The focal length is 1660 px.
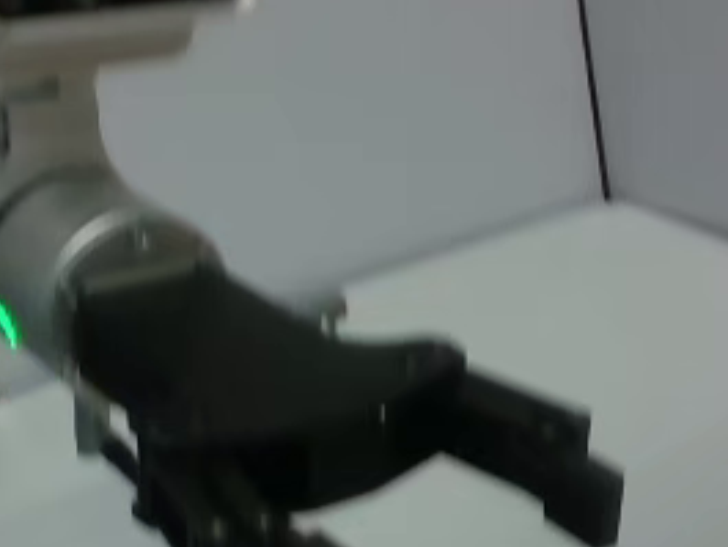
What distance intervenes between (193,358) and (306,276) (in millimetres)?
566

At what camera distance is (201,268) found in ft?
1.554

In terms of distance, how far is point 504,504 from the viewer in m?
0.716

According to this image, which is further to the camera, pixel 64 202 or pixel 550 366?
pixel 550 366

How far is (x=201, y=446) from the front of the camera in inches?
15.69

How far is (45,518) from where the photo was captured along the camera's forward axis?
30.82 inches

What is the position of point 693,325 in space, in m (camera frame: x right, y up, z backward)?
(0.167, -0.027, -0.853)

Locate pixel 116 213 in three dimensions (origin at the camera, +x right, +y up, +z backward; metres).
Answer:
(-0.071, 0.018, -0.480)

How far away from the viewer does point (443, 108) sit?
100.1cm

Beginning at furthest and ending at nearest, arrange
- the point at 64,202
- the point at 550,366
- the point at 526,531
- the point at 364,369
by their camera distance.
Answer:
the point at 550,366 → the point at 526,531 → the point at 64,202 → the point at 364,369

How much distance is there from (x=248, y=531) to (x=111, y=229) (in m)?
0.123

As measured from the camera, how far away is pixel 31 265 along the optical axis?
47.5cm

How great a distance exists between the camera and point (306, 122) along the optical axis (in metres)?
0.965

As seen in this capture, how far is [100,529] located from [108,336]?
1.098 feet

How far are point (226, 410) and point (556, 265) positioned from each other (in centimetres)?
57.9

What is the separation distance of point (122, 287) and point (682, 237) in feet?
1.850

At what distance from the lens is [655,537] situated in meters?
0.671

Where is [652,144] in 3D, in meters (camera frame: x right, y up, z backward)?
(0.170, 0.076, -1.004)

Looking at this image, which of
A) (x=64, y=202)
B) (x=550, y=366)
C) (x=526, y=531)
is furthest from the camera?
(x=550, y=366)

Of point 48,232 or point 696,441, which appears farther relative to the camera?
point 696,441

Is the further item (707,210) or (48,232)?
(707,210)

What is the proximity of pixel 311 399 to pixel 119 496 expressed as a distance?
0.403 m

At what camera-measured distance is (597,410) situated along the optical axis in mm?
782
